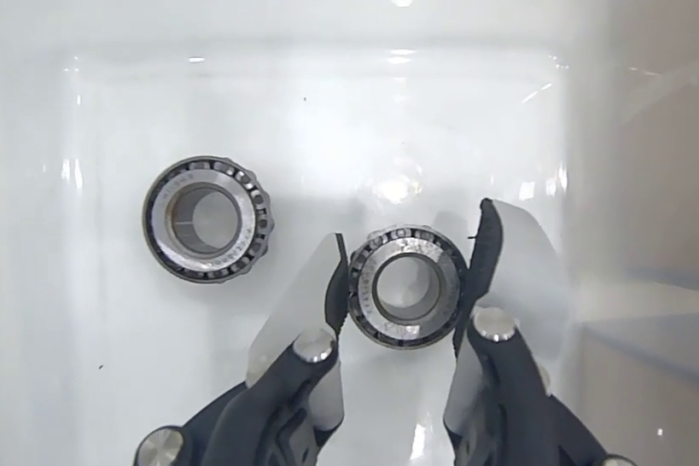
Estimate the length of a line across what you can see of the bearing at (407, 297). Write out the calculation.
Actual size ≈ 3.5 cm
Opposite edges: (406, 349), (409, 225)
Size in the image = √((409 - 406)² + (349 - 225)²) = 124 px
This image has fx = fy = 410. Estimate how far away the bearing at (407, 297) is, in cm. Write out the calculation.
Depth = focal length × actual size / size in the image = 410 × 3.5 / 124 = 11.6 cm
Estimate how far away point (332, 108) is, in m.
0.14
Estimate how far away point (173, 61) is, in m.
0.13
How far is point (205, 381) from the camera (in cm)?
13.8
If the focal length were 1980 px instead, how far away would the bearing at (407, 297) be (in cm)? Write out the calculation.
Depth = focal length × actual size / size in the image = 1980 × 3.5 / 124 = 55.9 cm
